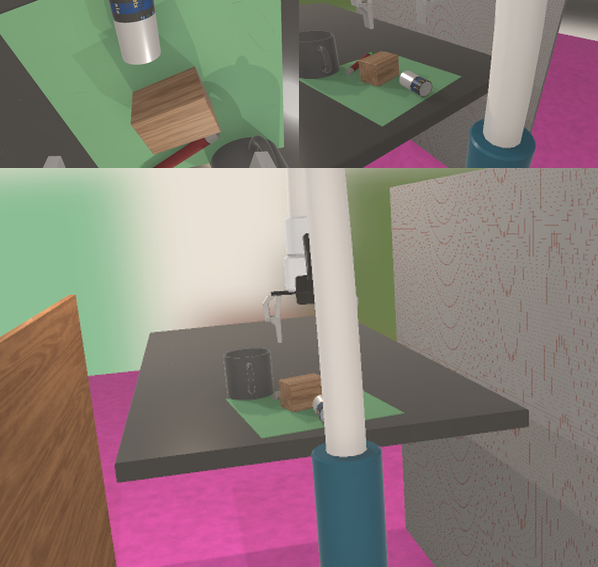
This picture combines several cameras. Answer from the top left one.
Estimate the distance from the camera to the marker. In centimeters, please. Leave out the unit.
29.1
How far do I shift left or right to line up with the block, in centimeters? Leave out the unit. Use signs: + is right.
+1.6
If we only count the gripper's forward direction, how far is the battery from the fingertips, in centimeters? Leave out the unit.
9.0
Should you shift left or right to be lined up with the marker?
right
Robot self-check: advance 10 centimeters in gripper direction; still short of the block? Answer yes or no.
No
Where's the battery relative to the claw, left or right?
left
